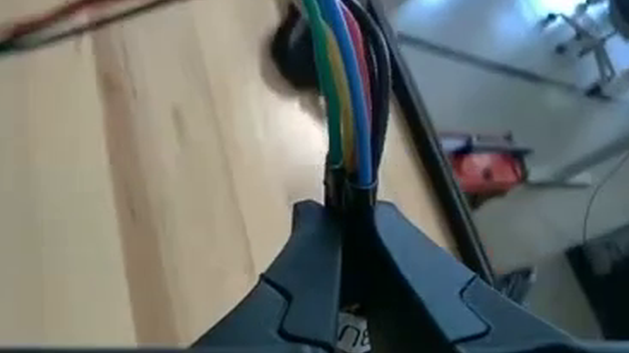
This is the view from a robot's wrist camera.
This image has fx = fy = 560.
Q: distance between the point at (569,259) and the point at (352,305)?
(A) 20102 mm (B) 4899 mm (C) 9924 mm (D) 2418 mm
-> (D) 2418 mm
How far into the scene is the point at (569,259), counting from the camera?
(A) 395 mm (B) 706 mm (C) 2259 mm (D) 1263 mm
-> (C) 2259 mm
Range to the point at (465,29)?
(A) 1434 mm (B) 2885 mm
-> (B) 2885 mm
